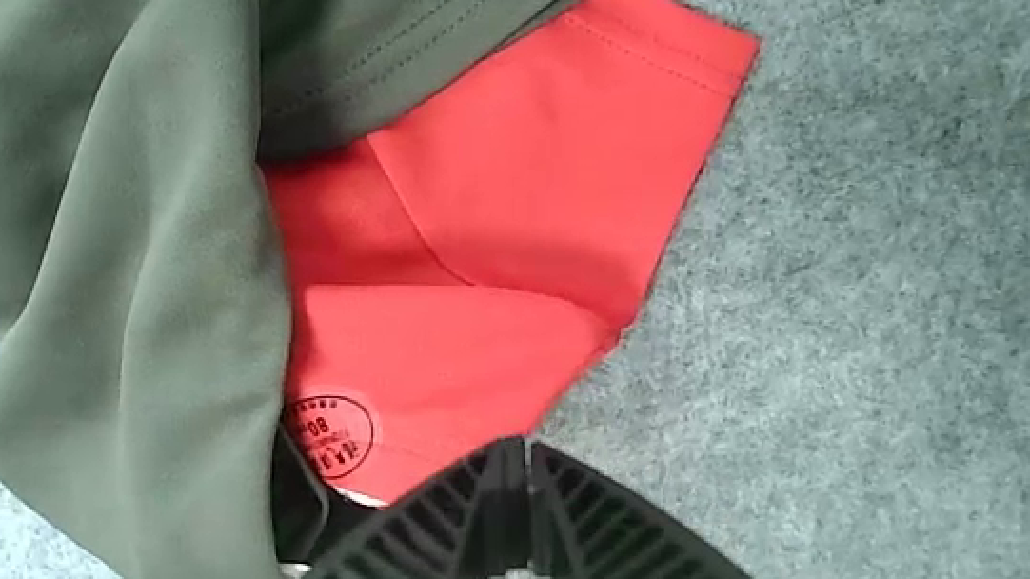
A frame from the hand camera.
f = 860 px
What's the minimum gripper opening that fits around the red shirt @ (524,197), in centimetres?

8.2 cm

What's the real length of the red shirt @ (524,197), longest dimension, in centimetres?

13.4 cm

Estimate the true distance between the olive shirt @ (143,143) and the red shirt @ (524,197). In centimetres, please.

9.4 cm

